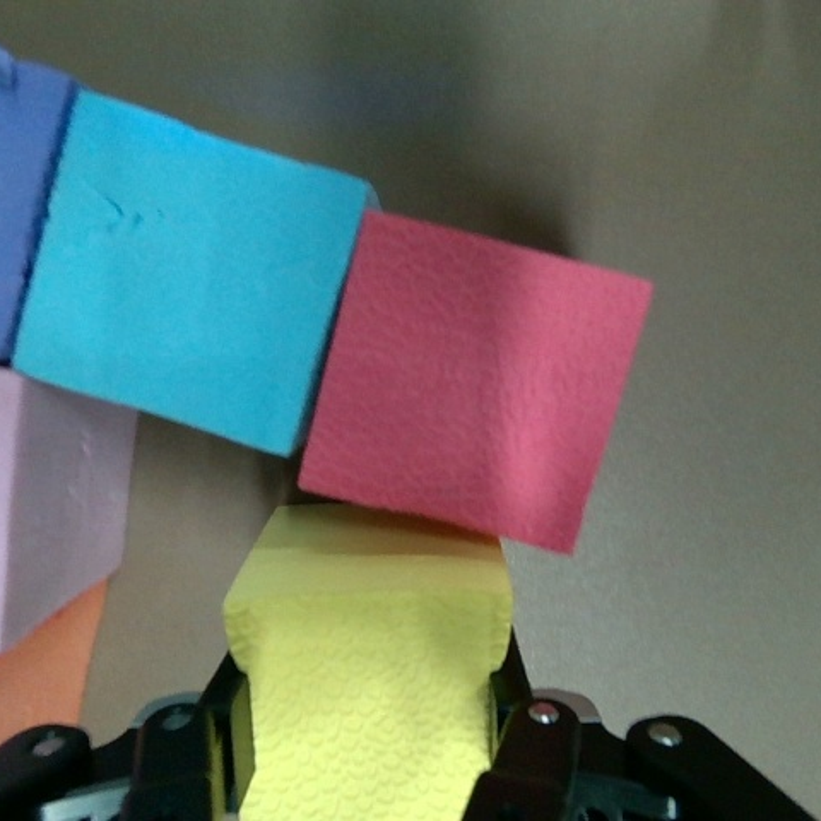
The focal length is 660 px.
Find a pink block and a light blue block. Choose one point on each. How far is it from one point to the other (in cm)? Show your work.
Pink block: at (483, 351), depth: about 13.4 cm
Light blue block: at (195, 255), depth: about 13.3 cm
Offset in the image plane: about 6.1 cm
Depth offset = 13.4 - 13.3 = 0.1 cm
Straight-line distance = sqrt(offset in the image plane^2 + depth offset^2) = sqrt(6.1^2 + 0.1^2) = 6.1 cm
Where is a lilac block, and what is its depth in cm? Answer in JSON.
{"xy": [0, 469], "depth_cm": 13.9}
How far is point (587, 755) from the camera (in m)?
0.109
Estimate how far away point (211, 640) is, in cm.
20.5
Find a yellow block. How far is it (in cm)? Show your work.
Pixel: (370, 616)
Opposite edges: (238, 662), (500, 662)
Size in the image = 500 - 238 = 262 px
Physical size: about 5.1 cm
Distance = focal length * physical size / size in the image = 660 * 5.1 / 262 = 12.8 cm
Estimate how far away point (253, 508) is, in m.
0.200
